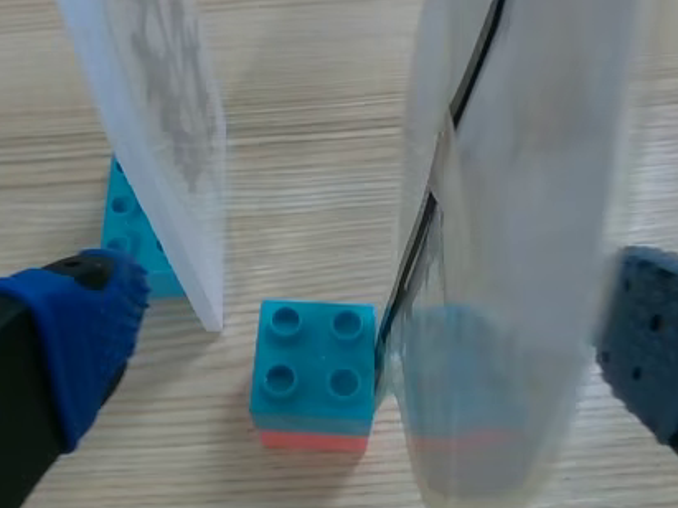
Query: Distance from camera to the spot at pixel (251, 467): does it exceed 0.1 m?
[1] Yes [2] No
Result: 1
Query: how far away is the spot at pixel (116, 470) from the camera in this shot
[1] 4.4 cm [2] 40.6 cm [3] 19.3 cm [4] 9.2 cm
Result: 3
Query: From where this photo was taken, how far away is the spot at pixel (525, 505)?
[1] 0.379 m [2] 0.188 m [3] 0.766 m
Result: 2
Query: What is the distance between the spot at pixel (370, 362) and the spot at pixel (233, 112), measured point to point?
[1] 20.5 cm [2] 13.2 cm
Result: 2
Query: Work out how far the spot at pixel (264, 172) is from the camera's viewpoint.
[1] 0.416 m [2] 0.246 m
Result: 2
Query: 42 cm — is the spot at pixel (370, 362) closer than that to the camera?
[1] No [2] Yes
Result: 2
